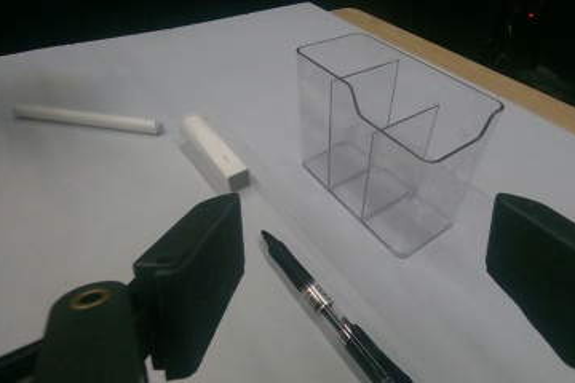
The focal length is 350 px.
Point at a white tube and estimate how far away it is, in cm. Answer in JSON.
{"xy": [130, 123], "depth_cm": 32.3}
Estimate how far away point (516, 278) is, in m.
0.09
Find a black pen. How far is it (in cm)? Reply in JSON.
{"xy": [358, 350], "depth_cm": 18.4}
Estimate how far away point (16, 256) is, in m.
0.23
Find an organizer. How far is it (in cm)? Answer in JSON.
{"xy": [398, 123], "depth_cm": 21.3}
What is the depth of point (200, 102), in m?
0.37
